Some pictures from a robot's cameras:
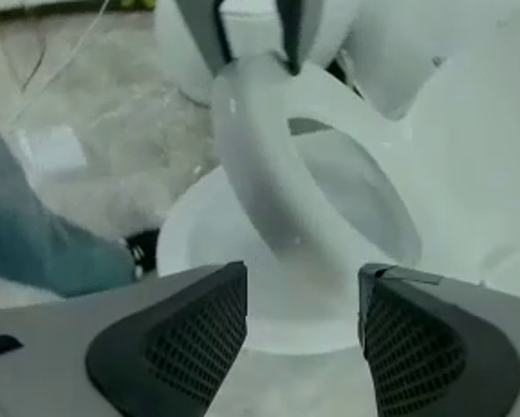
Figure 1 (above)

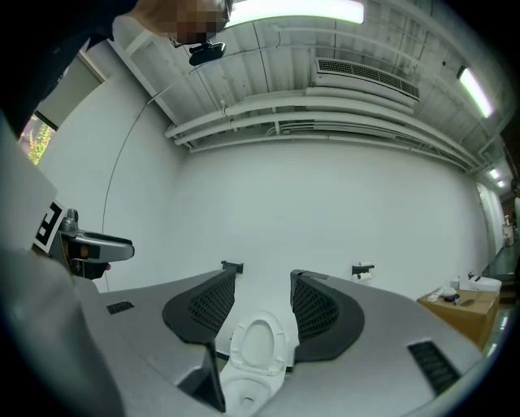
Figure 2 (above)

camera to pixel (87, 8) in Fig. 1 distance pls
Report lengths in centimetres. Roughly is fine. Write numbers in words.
one hundred four centimetres
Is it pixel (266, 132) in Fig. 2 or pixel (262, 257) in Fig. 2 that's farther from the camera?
pixel (266, 132) in Fig. 2
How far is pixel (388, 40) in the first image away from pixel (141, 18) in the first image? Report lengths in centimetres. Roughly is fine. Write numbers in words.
one hundred twenty-one centimetres
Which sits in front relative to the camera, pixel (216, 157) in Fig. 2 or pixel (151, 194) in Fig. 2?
pixel (151, 194) in Fig. 2
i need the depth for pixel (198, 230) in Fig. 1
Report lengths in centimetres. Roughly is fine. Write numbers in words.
forty centimetres
